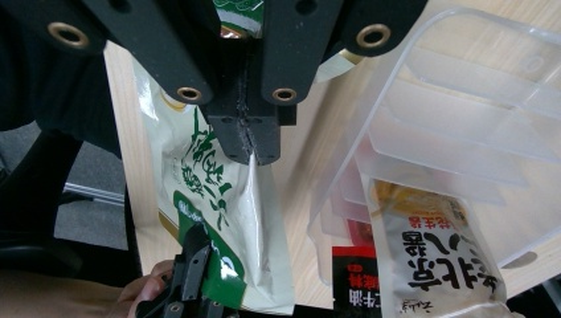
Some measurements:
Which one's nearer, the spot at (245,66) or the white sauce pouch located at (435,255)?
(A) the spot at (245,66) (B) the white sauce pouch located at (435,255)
A
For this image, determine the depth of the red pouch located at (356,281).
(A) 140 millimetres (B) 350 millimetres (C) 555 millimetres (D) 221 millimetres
D
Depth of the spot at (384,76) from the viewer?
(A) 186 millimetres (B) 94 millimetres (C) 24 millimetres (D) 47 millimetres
A
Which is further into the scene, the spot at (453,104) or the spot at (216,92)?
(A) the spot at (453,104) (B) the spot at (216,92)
A
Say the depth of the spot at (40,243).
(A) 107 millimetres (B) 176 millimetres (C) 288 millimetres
C
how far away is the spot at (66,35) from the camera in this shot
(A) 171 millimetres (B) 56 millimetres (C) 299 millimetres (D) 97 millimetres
B
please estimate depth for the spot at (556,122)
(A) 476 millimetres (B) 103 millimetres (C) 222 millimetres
C
